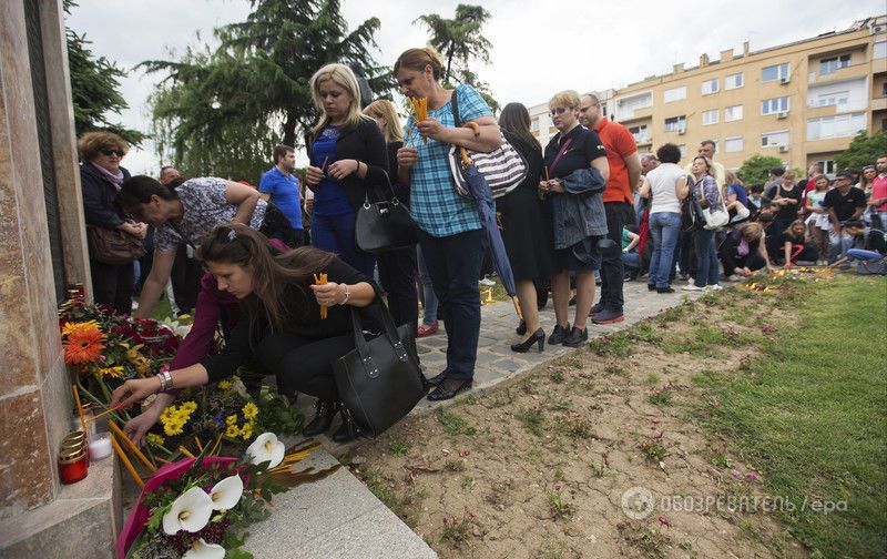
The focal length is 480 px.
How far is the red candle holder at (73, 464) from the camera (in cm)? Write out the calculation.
Edge pixels: (85, 448), (61, 483)
True size ≈ 13.9 cm
Size in pixels = sqrt((85 - 61)^2 + (483 - 448)^2) = 42 px
Depth = focal length * true size / size in pixels = 480 * 13.9 / 42 = 158.9 cm
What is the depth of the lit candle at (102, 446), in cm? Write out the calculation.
Edge pixels: (101, 433), (101, 460)
True size ≈ 9.5 cm
Size in pixels = 460 - 433 = 27 px
Depth = focal length * true size / size in pixels = 480 * 9.5 / 27 = 168.9 cm
